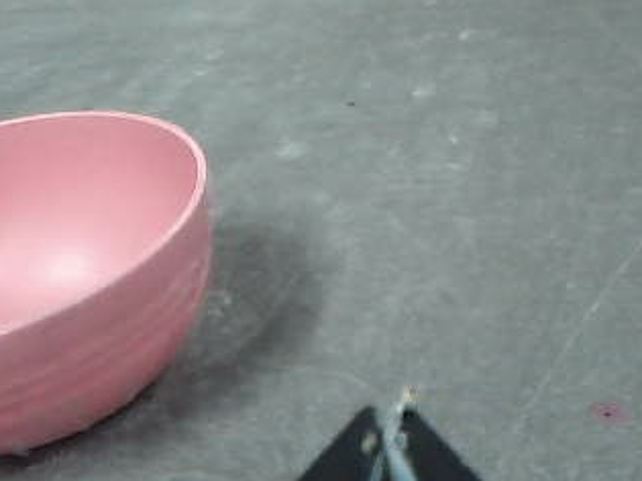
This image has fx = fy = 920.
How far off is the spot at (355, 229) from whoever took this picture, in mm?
407 mm
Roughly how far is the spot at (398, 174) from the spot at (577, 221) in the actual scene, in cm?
9.6 cm
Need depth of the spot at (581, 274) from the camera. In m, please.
0.351 m
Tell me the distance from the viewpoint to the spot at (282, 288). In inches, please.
14.9 in
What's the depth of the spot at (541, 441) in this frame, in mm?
284 mm
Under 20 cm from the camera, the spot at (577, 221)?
no
